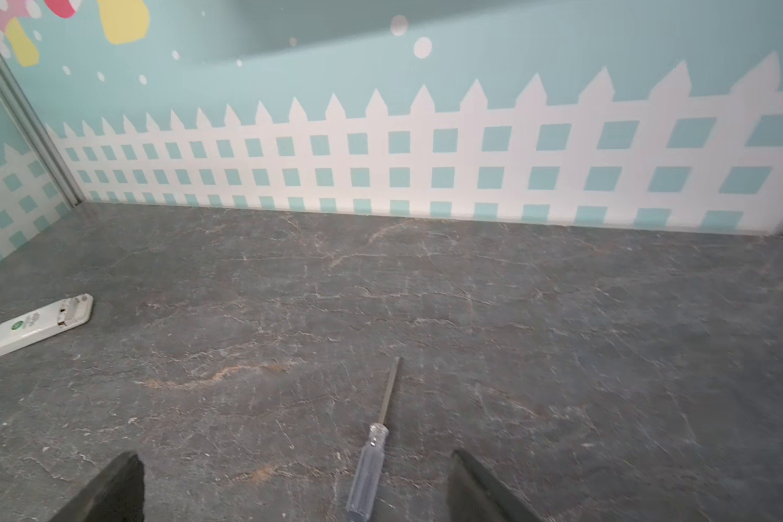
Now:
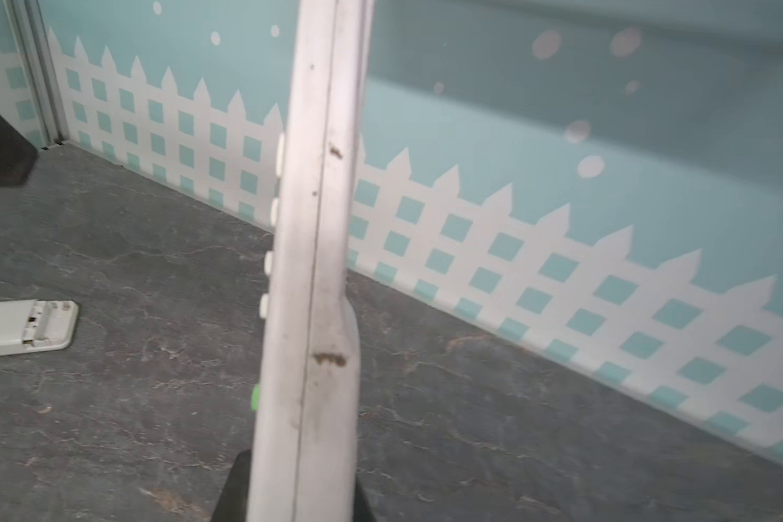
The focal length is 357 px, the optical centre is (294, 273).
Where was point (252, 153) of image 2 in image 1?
[200, 153]
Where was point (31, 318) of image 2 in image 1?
[62, 309]
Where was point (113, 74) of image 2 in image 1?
[94, 137]
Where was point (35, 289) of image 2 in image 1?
[67, 296]
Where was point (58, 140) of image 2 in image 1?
[77, 203]
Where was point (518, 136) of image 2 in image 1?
[361, 49]
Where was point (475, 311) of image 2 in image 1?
[405, 206]
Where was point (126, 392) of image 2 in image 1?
[126, 335]
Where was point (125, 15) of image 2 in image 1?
[85, 91]
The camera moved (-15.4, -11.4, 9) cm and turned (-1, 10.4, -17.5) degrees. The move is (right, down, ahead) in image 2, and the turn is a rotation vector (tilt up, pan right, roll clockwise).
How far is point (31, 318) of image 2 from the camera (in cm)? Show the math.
In image 1: (62, 309)
Lens distortion: small
Without the rotation = (62, 309) rotated by (1, -10.4, 17.5) degrees = (-42, 215)
Parallax in y = 215 - 318 = -103 px
Pixels from centre = 215 - 273 = -58 px
Depth = (focal length * move down - pixels from centre * move ahead) / parallax = (357 * (-11.4) - (-58) * 9) / (-103) = (-4069.8 - (-522)) / (-103) = -3547.8 / (-103) = 34.4 cm
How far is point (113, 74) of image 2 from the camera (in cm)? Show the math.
In image 1: (94, 137)
Lens distortion: small, but non-square pixels can throw off triangulation
Depth: about 57.4 cm
